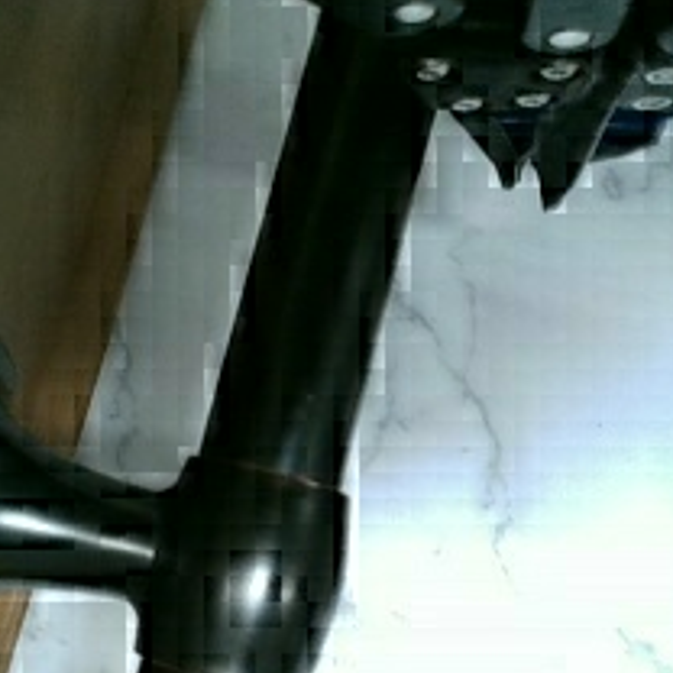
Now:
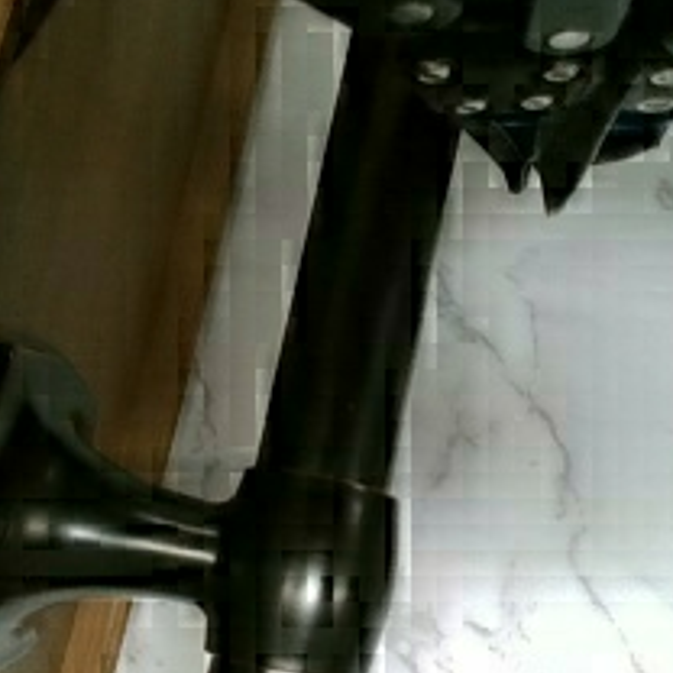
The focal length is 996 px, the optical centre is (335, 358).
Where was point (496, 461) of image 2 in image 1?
[427, 446]
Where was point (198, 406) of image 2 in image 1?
[119, 369]
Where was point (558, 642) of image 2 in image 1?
[477, 634]
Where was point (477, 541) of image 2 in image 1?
[402, 528]
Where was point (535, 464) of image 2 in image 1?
[466, 451]
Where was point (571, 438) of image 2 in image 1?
[503, 427]
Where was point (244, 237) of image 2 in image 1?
[175, 191]
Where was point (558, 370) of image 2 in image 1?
[495, 356]
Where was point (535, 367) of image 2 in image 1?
[472, 352]
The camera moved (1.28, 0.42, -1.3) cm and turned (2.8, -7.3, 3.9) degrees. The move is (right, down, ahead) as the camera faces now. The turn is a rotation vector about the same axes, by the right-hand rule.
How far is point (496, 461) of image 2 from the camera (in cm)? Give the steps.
Same point in image 1: (427, 446)
Lens distortion: small
Corrected for the turn = (427, 446) rotated by (-2.8, 7.3, -3.9) degrees = (566, 487)
Parallax in x = 566 - 496 = 70 px
Pixels from centre = 566 - 335 = 231 px
Depth = (focal length * move right - pixels from centre * move ahead) / parallax = (996 * 1.28 - 231 * (-1.3)) / 70 = (1274.88 - (-300.3)) / 70 = 1575.18 / 70 = 22.5 cm
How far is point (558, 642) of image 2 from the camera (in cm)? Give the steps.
Same point in image 1: (477, 634)
Lens distortion: small
Corrected for the turn = (477, 634) rotated by (-2.8, 7.3, -3.9) degrees = (634, 681)
Parallax in x = 634 - 558 = 76 px
Pixels from centre = 634 - 335 = 299 px
Depth = (focal length * move right - pixels from centre * move ahead) / parallax = (996 * 1.28 - 299 * (-1.3)) / 76 = (1274.88 - (-388.7)) / 76 = 1663.58 / 76 = 21.9 cm
